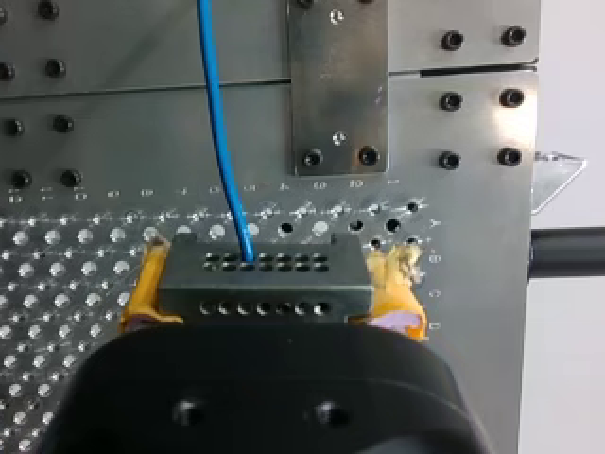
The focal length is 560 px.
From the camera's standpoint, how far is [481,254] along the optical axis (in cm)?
32.5

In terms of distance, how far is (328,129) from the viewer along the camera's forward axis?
309 millimetres

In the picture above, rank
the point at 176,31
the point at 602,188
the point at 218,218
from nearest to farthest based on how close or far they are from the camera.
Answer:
the point at 176,31 → the point at 218,218 → the point at 602,188

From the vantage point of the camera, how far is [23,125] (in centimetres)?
31.9

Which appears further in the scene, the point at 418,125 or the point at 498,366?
the point at 498,366

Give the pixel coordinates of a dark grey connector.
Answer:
(265, 273)

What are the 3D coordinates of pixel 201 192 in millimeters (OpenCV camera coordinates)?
(-58, -20, 323)

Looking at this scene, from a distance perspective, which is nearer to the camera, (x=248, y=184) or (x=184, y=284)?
(x=184, y=284)

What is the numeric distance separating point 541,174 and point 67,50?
27.3cm

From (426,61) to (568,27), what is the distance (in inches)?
3.33

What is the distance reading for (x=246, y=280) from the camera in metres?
0.113

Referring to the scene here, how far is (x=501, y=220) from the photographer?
320 millimetres

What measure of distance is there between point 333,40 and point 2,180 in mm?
208

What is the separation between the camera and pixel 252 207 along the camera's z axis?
32.4 centimetres

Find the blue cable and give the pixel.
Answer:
(218, 122)

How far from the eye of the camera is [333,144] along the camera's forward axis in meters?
0.310

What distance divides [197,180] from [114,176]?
49 millimetres

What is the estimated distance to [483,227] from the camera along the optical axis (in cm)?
32.2

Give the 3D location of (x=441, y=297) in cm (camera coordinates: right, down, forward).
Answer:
(7.9, 4.1, 33.1)
